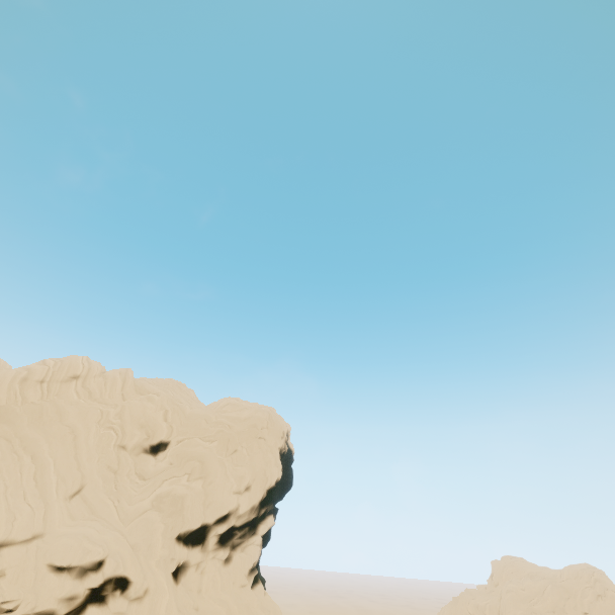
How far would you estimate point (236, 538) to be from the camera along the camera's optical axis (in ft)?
97.3

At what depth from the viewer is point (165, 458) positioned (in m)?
33.2

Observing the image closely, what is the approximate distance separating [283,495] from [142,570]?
19756 millimetres

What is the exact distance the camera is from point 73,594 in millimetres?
21933

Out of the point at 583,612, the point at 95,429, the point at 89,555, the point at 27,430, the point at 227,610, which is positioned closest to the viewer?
the point at 89,555

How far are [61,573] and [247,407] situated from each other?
73.8 ft

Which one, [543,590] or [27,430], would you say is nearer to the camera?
[27,430]

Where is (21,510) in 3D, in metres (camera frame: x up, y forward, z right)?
(-14.77, 23.08, -20.61)

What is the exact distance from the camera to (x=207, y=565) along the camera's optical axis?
90.1 feet

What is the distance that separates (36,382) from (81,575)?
20494mm

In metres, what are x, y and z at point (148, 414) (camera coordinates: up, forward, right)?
(-11.97, 35.42, -17.54)

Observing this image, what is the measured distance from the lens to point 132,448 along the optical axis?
32.7 meters

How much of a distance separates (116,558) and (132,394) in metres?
19.0

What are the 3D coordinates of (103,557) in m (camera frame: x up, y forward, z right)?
(-18.05, 23.01, -14.57)

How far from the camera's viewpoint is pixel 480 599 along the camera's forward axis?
75.5m

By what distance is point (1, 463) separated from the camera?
24.5 meters

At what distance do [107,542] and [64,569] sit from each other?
2700 millimetres

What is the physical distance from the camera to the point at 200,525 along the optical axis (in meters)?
27.8

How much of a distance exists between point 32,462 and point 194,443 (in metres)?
13.1

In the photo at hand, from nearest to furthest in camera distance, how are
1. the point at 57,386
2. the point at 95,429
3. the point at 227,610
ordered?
the point at 227,610 < the point at 95,429 < the point at 57,386

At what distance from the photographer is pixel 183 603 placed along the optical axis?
24387 mm

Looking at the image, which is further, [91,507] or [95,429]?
[95,429]

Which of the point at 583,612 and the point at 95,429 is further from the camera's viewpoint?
the point at 583,612
